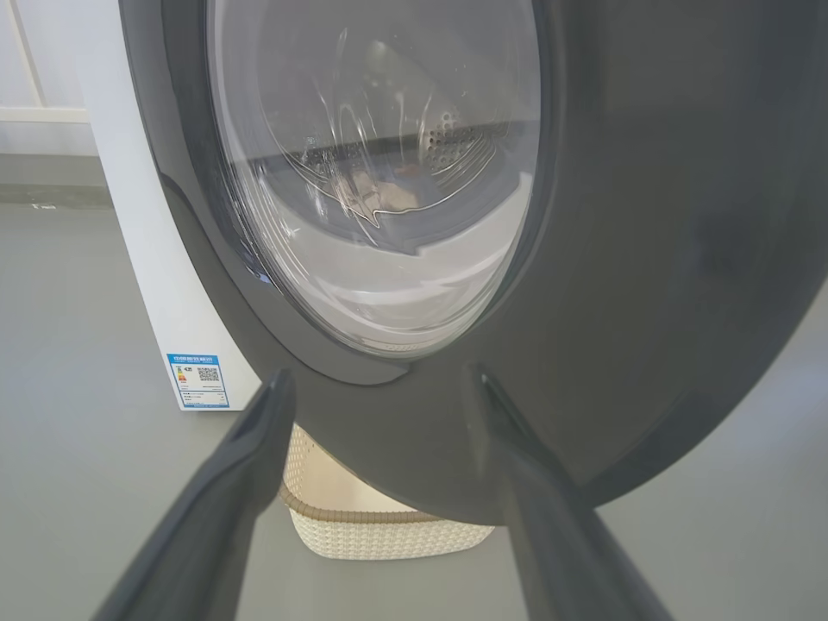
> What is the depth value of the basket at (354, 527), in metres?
0.389 metres
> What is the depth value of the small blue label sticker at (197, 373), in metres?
0.555 metres
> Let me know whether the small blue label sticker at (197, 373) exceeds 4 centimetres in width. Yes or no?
yes
